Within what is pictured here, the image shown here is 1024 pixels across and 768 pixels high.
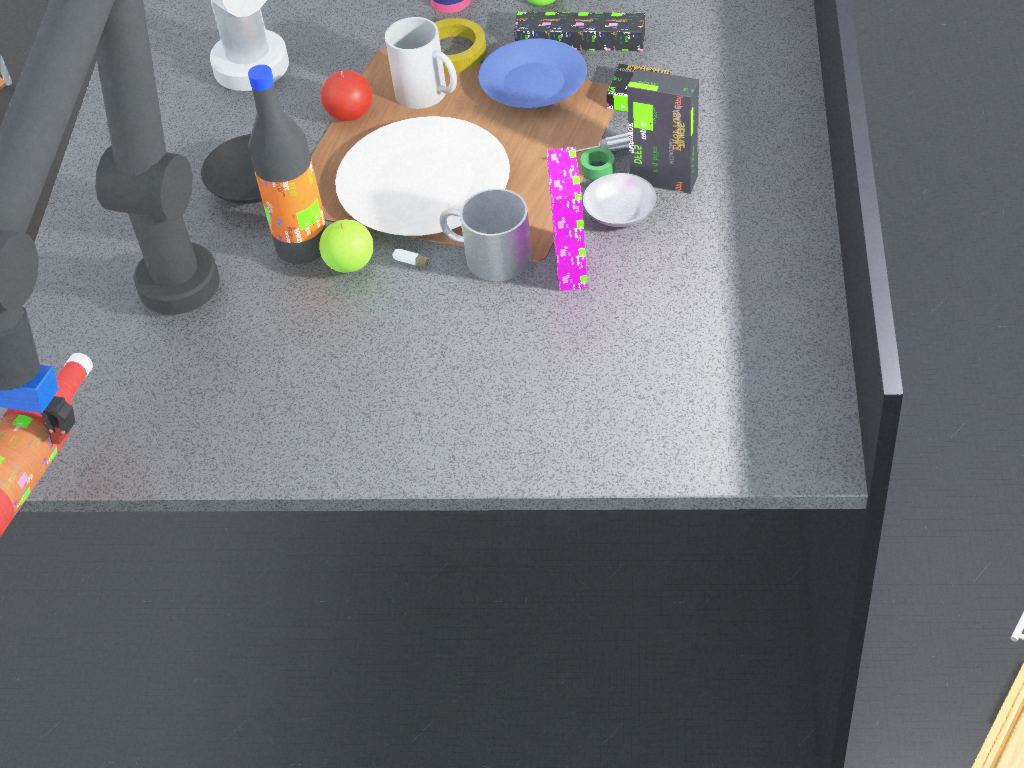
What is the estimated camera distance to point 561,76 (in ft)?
7.987

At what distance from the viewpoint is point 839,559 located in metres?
2.227

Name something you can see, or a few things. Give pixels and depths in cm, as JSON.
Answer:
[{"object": "screwdriver", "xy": [611, 143], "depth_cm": 230.8}, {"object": "mug", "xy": [418, 63], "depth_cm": 235.6}]

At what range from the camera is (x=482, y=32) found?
248.6cm

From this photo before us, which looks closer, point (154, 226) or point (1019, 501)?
point (154, 226)

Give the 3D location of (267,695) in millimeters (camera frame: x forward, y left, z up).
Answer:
(2763, 415, -529)

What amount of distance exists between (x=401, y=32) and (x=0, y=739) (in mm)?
1366

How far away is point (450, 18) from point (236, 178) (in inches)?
17.28

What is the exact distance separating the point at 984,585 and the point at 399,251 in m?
1.241

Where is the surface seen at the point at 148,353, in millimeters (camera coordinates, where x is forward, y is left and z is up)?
(2143, 479, 40)

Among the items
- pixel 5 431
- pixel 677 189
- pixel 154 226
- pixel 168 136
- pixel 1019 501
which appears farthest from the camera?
pixel 1019 501

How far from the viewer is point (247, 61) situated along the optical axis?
246.5 cm

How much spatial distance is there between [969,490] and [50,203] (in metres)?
1.656

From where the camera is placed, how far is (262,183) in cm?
212.9

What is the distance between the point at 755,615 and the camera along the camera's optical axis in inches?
109.79

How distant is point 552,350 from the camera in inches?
82.26

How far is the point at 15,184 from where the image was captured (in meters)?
1.757

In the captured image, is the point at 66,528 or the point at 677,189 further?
the point at 66,528
